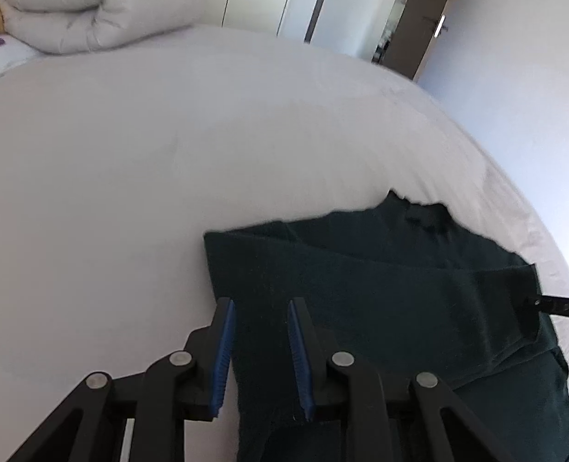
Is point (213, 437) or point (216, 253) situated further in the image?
point (216, 253)

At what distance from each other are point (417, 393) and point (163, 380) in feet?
0.232

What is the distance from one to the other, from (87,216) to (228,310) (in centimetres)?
19.5

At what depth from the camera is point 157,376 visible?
6.6 centimetres

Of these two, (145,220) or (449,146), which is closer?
(145,220)

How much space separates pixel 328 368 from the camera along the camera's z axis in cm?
7.7

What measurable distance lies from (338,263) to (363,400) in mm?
174

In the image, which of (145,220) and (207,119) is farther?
(207,119)

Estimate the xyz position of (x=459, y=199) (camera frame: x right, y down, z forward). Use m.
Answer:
(0.298, -0.052, 0.414)

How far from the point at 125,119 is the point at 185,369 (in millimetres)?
375

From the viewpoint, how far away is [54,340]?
0.138 meters

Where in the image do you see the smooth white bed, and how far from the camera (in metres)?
[99,190], 0.238 metres

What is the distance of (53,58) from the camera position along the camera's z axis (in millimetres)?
461

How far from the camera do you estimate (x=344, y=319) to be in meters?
0.202

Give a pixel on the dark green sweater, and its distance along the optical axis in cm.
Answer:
(375, 282), 23.3 cm

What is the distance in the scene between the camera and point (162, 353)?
0.531 feet

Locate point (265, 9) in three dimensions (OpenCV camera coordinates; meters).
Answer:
(-0.110, -1.788, 1.788)

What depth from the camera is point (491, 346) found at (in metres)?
0.217

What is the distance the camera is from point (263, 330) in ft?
0.605
